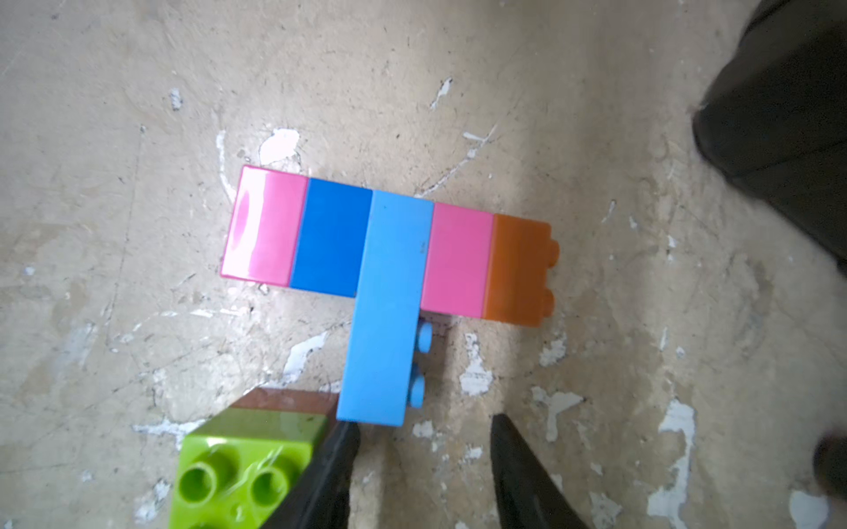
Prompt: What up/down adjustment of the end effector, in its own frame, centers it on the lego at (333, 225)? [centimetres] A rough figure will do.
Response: up: 6 cm

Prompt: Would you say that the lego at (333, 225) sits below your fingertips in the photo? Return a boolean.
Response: false

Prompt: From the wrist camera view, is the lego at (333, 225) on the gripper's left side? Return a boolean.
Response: true

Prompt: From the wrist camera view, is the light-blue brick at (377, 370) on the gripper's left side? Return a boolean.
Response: true

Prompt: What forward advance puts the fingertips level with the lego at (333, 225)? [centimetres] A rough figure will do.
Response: 2 cm

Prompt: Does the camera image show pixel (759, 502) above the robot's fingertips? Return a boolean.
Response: false

